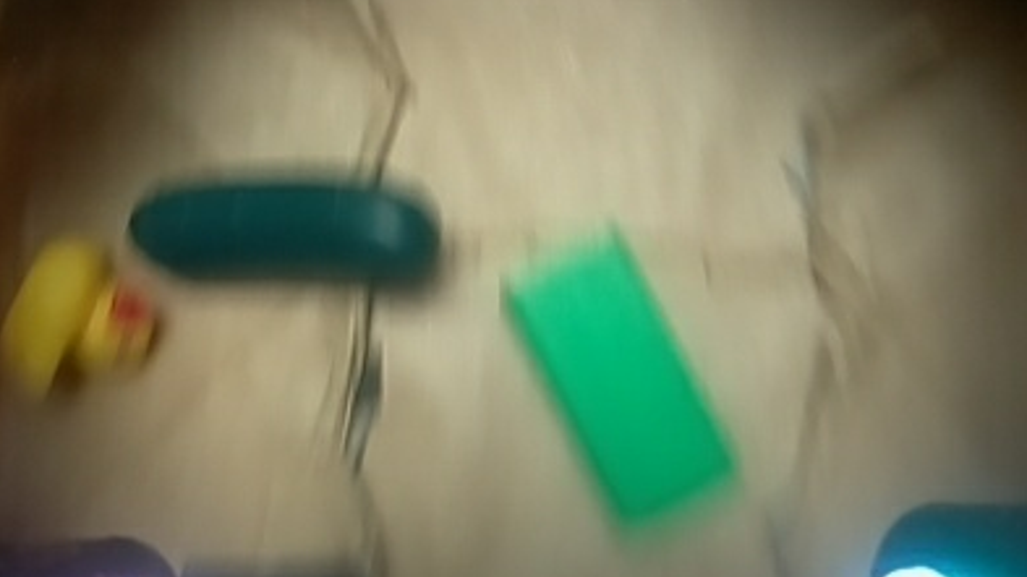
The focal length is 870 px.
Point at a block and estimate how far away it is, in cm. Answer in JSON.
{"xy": [615, 379], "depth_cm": 19.8}
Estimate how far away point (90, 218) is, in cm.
21.6
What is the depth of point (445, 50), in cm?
21.6
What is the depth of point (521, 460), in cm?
20.6
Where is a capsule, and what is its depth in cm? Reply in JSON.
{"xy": [283, 231], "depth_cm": 19.3}
